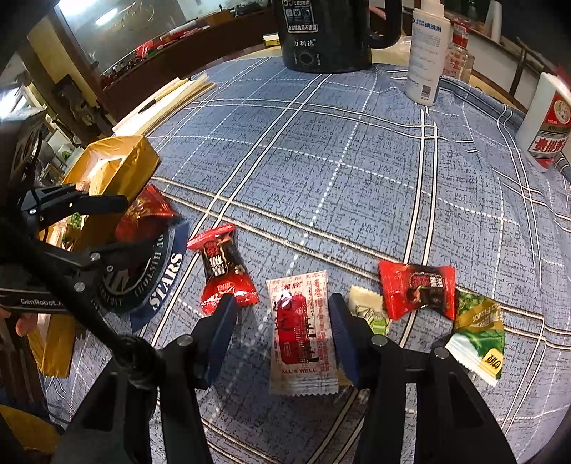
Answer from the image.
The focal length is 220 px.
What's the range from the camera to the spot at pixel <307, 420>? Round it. 10 cm
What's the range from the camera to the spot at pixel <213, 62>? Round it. 50 cm
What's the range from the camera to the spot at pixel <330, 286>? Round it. 13 cm
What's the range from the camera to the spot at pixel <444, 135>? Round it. 16 cm
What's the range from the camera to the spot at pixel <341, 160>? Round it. 18 cm
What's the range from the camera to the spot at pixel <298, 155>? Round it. 19 cm
